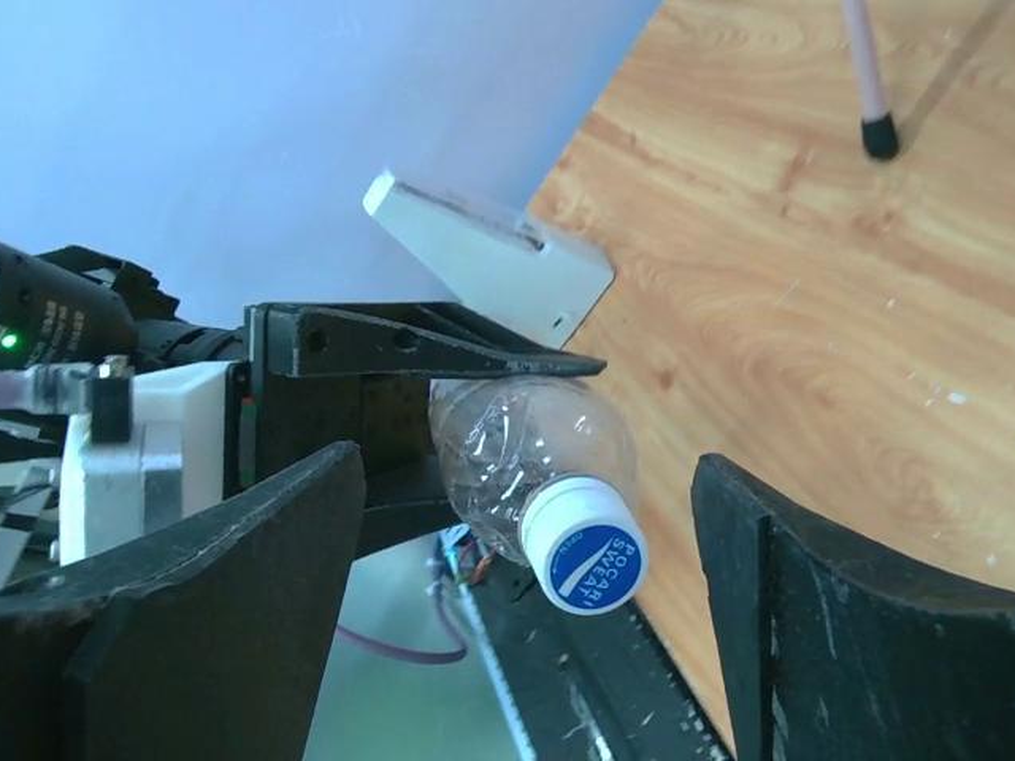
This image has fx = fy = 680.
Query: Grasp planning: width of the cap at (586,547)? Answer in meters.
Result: 0.028 meters
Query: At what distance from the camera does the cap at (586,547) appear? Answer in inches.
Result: 6.7 inches
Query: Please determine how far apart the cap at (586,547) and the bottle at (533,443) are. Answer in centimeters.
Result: 4.5 centimeters
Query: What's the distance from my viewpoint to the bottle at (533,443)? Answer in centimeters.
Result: 20.8 centimeters
